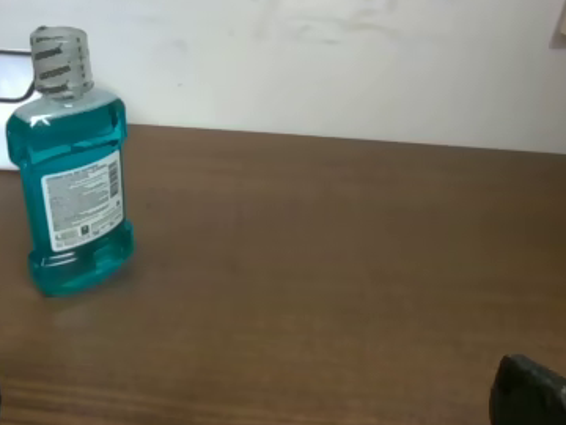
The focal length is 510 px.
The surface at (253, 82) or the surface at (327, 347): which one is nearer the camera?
The surface at (327, 347) is closer to the camera.
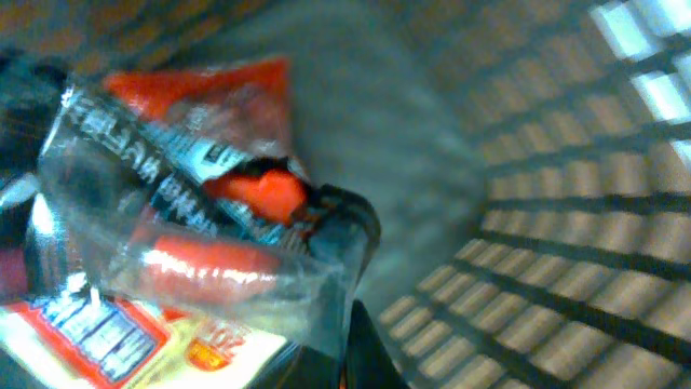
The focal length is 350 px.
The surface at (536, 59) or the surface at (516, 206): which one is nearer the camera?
The surface at (536, 59) is closer to the camera.
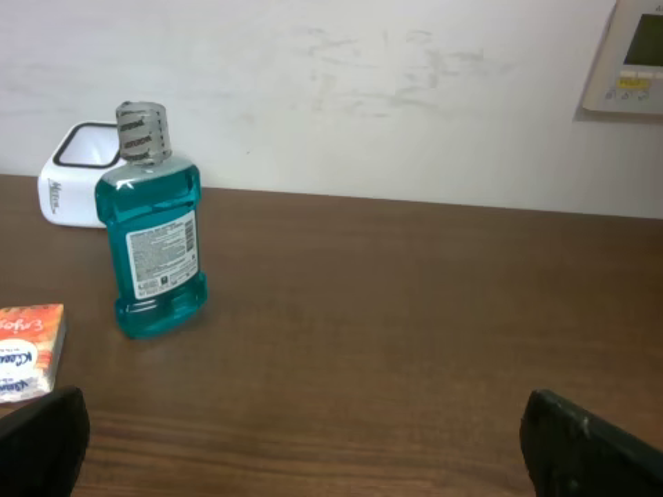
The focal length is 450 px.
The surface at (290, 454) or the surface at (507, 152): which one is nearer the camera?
The surface at (290, 454) is closer to the camera.
